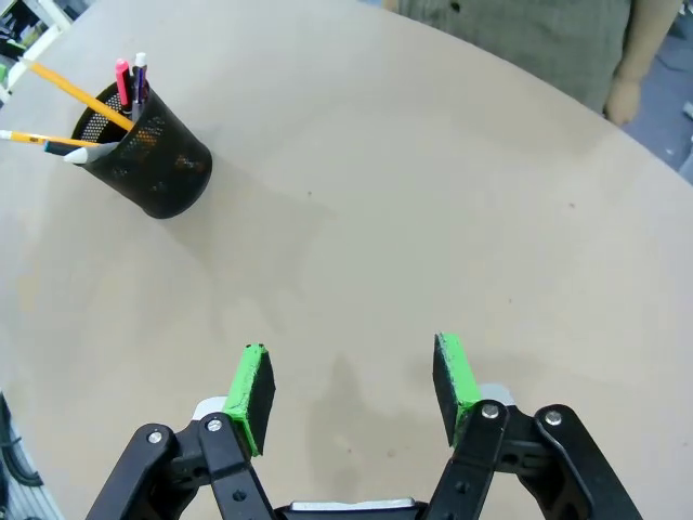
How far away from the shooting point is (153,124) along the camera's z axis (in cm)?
24.5

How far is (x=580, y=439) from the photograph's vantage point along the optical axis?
8.0cm

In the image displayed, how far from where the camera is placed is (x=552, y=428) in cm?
8.7

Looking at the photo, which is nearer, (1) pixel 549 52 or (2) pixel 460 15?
(1) pixel 549 52

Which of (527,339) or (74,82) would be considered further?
(74,82)

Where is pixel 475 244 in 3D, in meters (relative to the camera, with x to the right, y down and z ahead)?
(0.085, -0.016, 0.251)

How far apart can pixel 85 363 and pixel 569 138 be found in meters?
0.447

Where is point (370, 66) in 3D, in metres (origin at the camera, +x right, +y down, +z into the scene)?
(0.021, -0.177, 0.315)

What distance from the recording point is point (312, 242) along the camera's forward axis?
0.276 m

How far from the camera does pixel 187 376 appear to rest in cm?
26.7

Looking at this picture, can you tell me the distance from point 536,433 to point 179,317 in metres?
0.263

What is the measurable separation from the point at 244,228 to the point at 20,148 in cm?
46.9

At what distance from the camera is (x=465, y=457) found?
8.1 centimetres

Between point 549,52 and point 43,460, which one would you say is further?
point 549,52

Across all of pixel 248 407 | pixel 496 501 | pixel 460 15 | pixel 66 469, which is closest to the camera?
pixel 248 407

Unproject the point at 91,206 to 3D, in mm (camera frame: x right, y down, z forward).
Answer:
(-263, -63, 343)

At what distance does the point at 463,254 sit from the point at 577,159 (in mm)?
119

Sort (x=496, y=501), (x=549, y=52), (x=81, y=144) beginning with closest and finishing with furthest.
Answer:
(x=496, y=501), (x=81, y=144), (x=549, y=52)

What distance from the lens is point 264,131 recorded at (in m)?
0.316

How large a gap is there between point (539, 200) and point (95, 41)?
661 mm

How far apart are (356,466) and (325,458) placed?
21 millimetres

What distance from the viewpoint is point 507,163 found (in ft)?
0.862

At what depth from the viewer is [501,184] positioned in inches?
10.21
